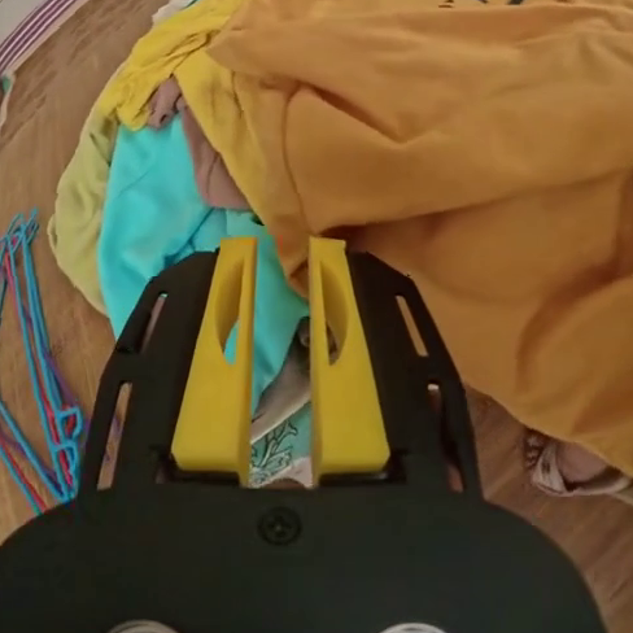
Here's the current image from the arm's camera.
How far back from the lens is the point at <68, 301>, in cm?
34.4 centimetres
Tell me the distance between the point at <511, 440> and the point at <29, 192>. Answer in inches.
40.2 inches
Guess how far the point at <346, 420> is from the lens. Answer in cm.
7.4 centimetres
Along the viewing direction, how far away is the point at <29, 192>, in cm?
49.3 centimetres
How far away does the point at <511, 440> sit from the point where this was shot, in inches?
26.2 inches
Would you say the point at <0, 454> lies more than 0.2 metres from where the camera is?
Yes
